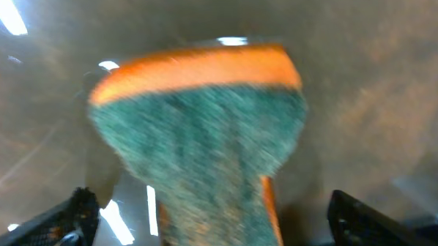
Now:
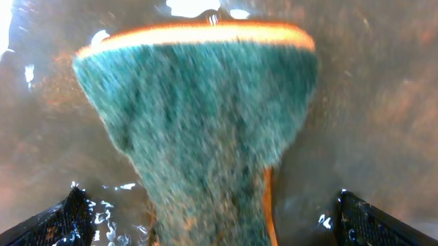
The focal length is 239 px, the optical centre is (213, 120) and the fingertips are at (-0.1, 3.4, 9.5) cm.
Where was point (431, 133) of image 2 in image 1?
[384, 135]
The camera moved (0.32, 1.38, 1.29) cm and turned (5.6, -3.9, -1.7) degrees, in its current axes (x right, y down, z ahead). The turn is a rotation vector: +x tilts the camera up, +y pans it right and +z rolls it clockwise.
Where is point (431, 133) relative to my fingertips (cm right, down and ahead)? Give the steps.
In image 1: (384, 135)
Lens distortion: small
Corrected for the turn = (384, 135) rotated by (-5.6, 3.9, 1.7) degrees = (411, 166)
Disparity in y = 166 - 133 = 33 px
Pixels from centre = 166 - 120 = 46 px
Depth = (focal length · move down - pixels from centre · move ahead) / disparity = (239 · 1.38 - 46 · 1.29) / 33 = (329.82 - 59.34) / 33 = 270.48 / 33 = 8.2 cm
Right of the camera = (x - centre x) · depth / focal length = (431 - 213) · 8.2 / 239 = 7.5 cm
Down from the camera = (y - centre y) · depth / focal length = (133 - 120) · 8.2 / 239 = 0.4 cm
From the fingertips = (right, down, depth) - fingertips = (7.5, 0.4, 8.2) - (-0.1, 3.4, 9.5) = (7.6, -3.0, -1.3) cm
If I closed now, would that point be between the fingertips? no
